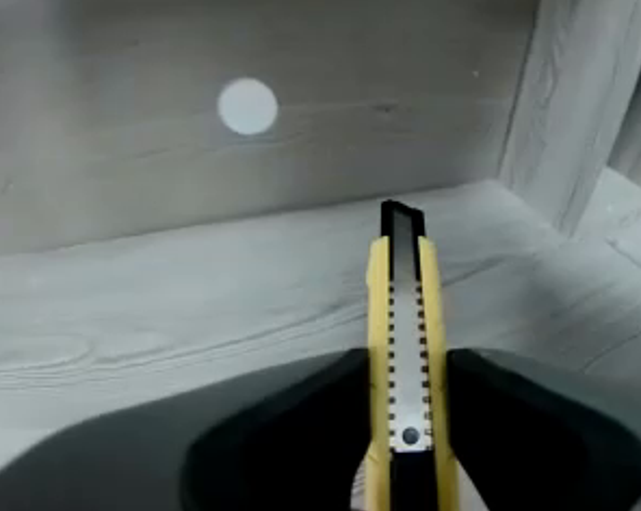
The offset in depth of pixel column 499, row 163 relative to pixel column 639, row 312 is 0.159 m.
In this image, the depth of pixel column 144, row 111 is roughly 0.256 m.
From where the picture was taken, pixel column 416, row 146 is about 0.330 m away.
As far as I can tell, pixel column 230, row 284 is 0.287 m from the camera.
Pixel column 278, row 148 appears at a camera distance of 0.304 m.
